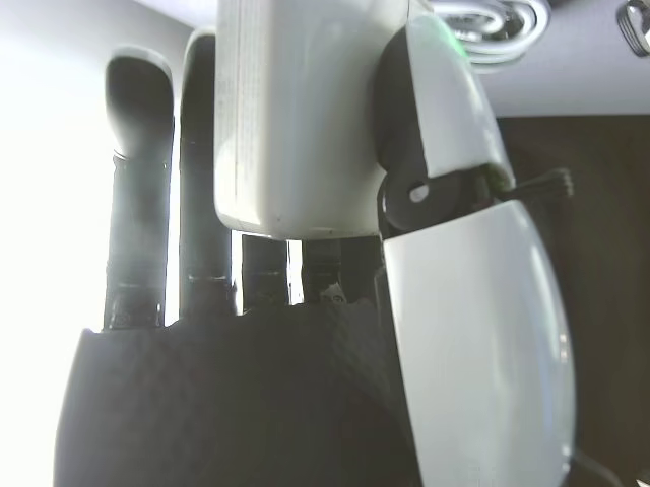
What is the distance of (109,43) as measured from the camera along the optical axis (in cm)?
33.3

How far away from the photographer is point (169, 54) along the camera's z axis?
0.371 meters

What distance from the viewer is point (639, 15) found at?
239 millimetres

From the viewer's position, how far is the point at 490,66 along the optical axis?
267 millimetres
